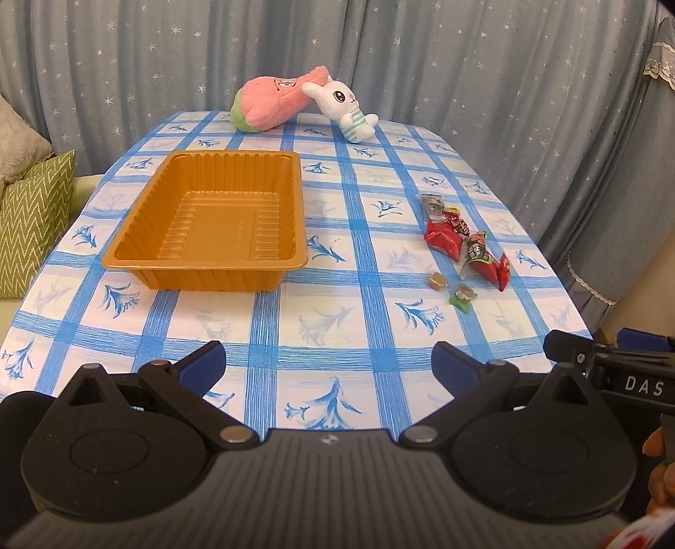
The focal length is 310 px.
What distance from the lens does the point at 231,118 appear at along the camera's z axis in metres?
0.67

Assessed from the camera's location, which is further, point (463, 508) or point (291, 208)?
point (291, 208)

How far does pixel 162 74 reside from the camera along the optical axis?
74.0cm

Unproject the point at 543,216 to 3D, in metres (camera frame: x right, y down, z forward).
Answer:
(0.943, -0.224, 1.138)

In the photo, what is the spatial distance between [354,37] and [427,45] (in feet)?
0.79

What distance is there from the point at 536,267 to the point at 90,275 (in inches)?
26.46

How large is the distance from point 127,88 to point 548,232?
6.152ft

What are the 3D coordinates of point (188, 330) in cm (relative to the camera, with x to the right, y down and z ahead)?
(-14.5, 6.5, 29.8)

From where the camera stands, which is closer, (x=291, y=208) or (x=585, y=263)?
(x=291, y=208)

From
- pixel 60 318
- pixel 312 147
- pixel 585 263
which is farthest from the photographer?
pixel 585 263

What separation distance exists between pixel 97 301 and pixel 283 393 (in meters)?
0.25

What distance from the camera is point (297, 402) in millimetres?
263

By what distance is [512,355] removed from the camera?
31.9cm

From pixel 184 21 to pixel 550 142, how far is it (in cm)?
136.3

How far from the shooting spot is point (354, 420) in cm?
25.6

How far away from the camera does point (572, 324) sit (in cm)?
36.1

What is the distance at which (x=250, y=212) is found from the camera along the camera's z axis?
0.46 metres

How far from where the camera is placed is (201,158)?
455 mm

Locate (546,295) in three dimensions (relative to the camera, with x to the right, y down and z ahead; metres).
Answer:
(0.338, 0.043, 0.403)

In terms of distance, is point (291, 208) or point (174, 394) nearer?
point (174, 394)

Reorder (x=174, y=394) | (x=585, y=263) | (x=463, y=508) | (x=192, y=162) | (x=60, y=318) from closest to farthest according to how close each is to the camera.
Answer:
(x=463, y=508), (x=174, y=394), (x=60, y=318), (x=192, y=162), (x=585, y=263)

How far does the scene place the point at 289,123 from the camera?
76.5 centimetres

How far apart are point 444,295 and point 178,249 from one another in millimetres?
352
